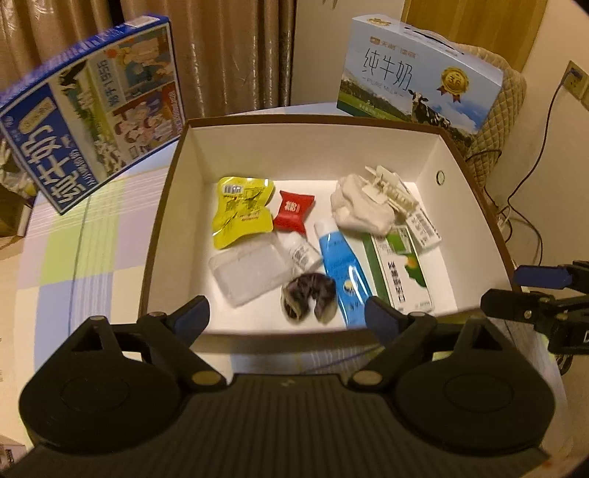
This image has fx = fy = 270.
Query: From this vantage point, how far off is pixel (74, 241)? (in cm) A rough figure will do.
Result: Its depth is about 33 cm.
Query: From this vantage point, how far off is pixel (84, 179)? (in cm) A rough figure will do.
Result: Its depth is about 35 cm.
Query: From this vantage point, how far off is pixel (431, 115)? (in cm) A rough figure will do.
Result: Its depth is about 39 cm.
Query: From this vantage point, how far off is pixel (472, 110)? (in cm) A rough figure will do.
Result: Its depth is about 33 cm.
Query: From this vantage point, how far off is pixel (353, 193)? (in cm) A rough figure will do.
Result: Its depth is about 31 cm.
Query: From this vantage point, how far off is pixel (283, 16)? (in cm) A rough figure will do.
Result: Its depth is about 95 cm.
